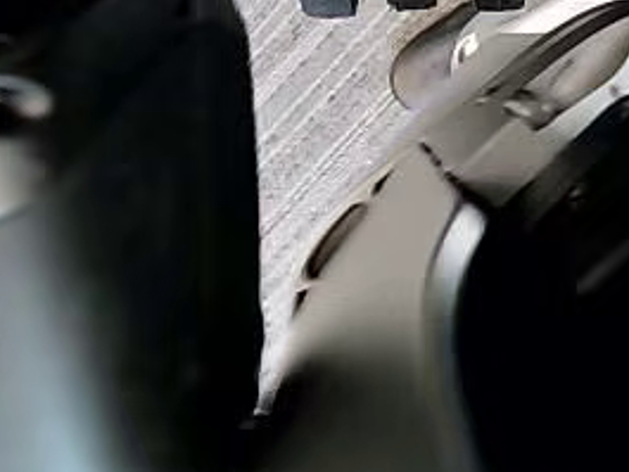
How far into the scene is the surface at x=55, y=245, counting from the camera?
2 inches.

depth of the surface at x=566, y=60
7 inches.

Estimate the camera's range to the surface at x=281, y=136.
24 inches.

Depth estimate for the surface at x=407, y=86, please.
22 inches.

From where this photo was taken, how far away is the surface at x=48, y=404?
2 inches.

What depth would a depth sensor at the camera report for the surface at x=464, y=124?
6 inches.

